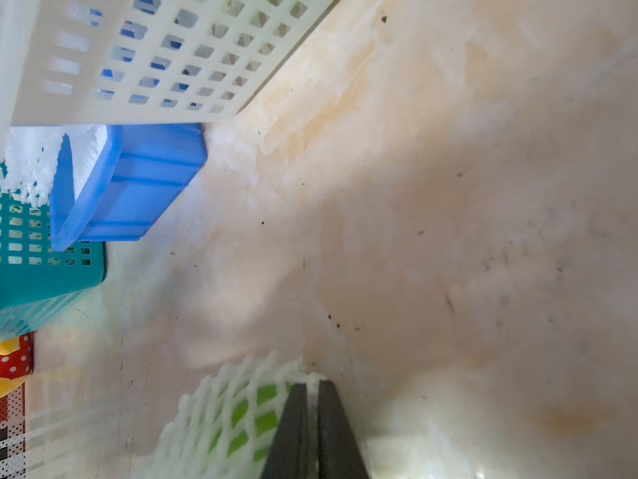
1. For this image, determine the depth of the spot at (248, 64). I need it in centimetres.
Around 14.7 centimetres.
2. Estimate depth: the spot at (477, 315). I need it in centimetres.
Approximately 10.6 centimetres.
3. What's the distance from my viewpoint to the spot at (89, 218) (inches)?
7.6 inches.
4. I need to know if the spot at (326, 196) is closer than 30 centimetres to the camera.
yep
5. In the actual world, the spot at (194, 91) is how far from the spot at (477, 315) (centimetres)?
Close to 14.7 centimetres.
